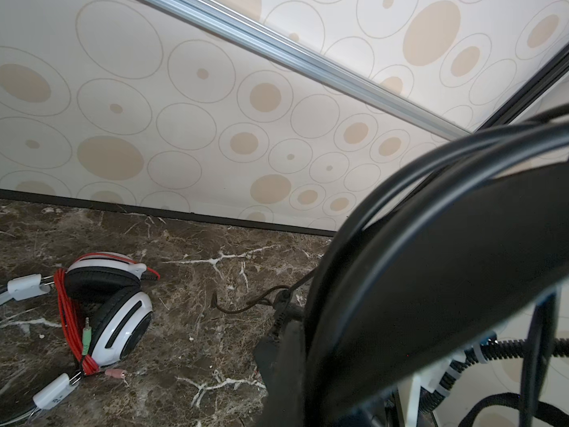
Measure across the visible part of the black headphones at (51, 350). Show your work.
Physical size ≈ 16.0 cm
Endpoints: (6, 284), (76, 386)
Size in the image = √((76 − 6)² + (386 − 284)²) = 124 px
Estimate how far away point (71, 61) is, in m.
0.39
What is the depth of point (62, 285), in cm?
38.7
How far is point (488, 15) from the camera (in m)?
0.48
